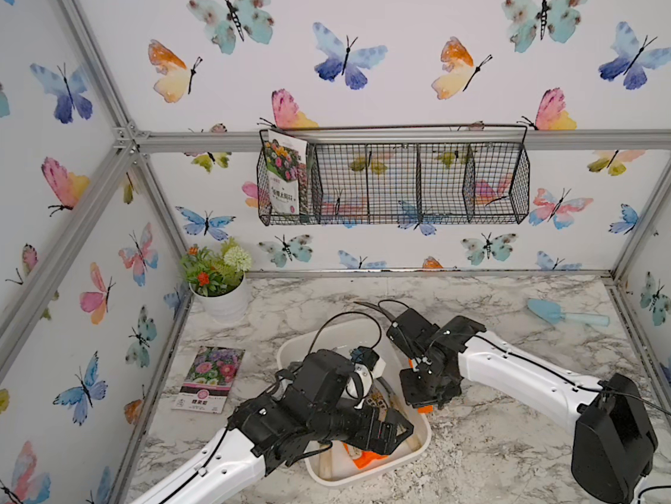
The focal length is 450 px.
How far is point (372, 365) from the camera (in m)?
0.693
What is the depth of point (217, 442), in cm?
49.5
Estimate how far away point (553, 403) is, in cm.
52.7
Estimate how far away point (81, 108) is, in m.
0.833
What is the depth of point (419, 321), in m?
0.715
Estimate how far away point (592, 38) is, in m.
0.828
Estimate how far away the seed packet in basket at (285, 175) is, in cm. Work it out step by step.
Opposite edges: (285, 135), (285, 215)
True size ~ 15.9 cm
Size in the image = 215 - 135 = 80 px
Distance = focal length * true size / size in the image = 450 * 15.9 / 80 = 89.4 cm
